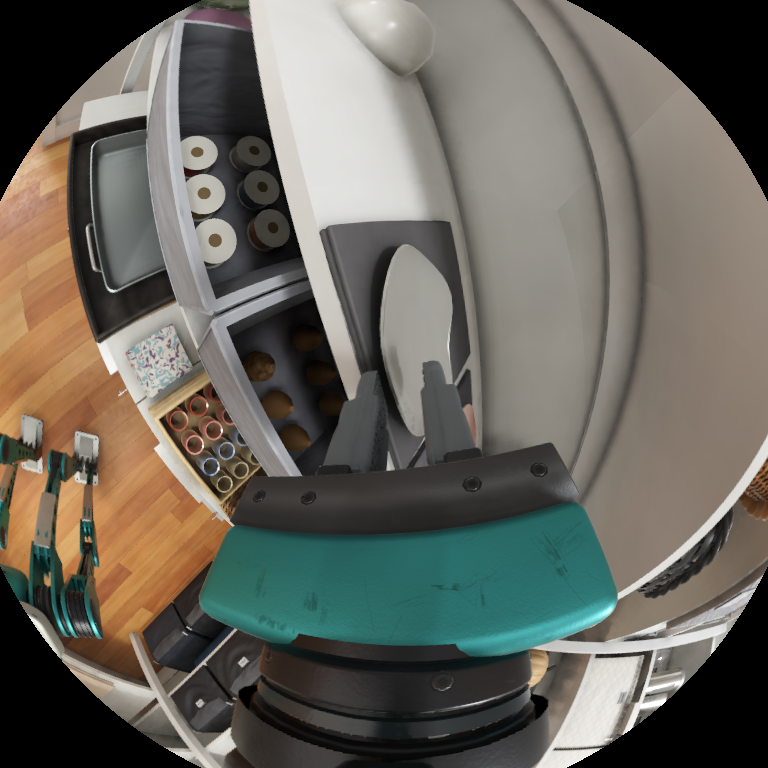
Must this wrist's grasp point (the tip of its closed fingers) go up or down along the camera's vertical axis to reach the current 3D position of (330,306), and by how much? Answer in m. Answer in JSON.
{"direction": "up", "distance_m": 0.049}

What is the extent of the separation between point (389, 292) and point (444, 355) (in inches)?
4.57

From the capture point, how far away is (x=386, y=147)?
166 millimetres

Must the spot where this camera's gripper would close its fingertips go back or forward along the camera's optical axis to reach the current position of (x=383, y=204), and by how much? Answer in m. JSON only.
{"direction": "forward", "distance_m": 0.020}

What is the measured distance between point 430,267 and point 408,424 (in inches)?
5.18

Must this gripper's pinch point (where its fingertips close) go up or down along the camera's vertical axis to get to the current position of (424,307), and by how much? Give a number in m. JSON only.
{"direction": "up", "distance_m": 0.067}

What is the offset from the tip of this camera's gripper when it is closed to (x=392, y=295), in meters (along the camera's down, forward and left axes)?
(-0.058, 0.004, 0.007)

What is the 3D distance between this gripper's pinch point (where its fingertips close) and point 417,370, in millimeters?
62

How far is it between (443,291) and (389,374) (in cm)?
11.4

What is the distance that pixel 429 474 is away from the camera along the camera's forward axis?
0.205 ft

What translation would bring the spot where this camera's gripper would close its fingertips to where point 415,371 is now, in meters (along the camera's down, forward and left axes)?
(-0.012, 0.055, -0.014)

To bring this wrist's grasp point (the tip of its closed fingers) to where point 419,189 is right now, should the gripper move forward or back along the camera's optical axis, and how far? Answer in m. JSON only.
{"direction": "forward", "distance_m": 0.070}

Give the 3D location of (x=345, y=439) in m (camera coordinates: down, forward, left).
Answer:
(0.022, 0.098, 0.015)

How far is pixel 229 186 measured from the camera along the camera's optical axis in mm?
307

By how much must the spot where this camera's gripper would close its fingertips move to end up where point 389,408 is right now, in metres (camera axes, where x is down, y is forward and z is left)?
(0.016, 0.033, 0.008)

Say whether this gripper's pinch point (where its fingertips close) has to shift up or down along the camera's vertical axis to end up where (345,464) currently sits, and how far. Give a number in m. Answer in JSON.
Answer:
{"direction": "down", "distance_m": 0.026}

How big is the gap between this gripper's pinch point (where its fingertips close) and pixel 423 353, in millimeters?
75

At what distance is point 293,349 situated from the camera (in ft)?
1.628

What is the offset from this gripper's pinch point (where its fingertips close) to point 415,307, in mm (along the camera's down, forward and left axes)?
(-64, 48, -14)

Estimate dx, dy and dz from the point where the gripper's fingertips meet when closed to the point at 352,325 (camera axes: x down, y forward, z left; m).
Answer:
(-0.037, -0.001, 0.031)
